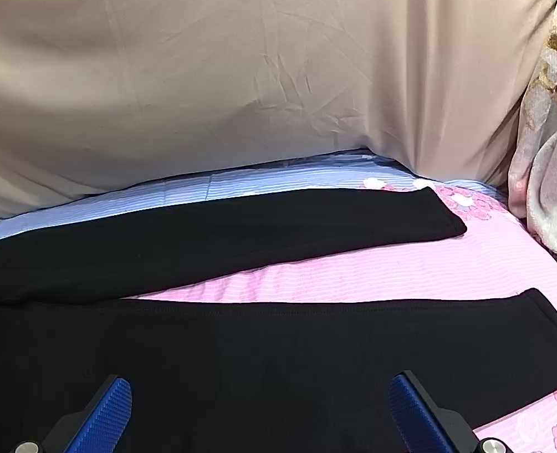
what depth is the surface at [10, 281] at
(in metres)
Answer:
Approximately 0.294 m.
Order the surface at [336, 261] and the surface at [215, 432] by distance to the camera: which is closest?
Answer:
the surface at [215, 432]
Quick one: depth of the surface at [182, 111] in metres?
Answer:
Looks like 0.419 m.
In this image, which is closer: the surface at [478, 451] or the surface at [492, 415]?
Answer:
Looks like the surface at [478, 451].
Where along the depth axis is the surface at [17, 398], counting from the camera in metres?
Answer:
I'd estimate 0.192 m.
